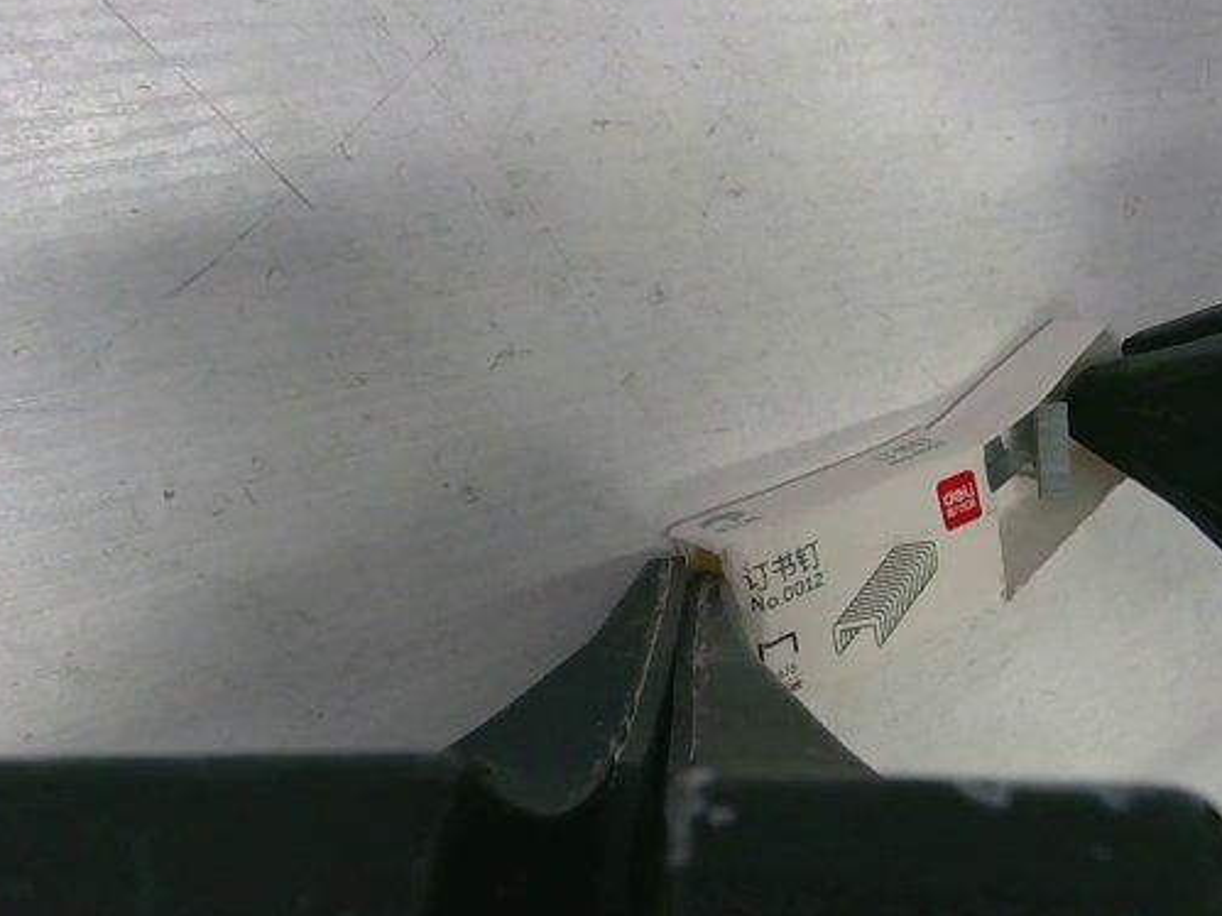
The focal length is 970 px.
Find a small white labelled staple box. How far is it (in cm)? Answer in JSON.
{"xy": [873, 554], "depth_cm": 14.9}
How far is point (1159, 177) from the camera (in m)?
0.191
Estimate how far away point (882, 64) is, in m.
0.154
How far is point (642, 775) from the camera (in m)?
0.073
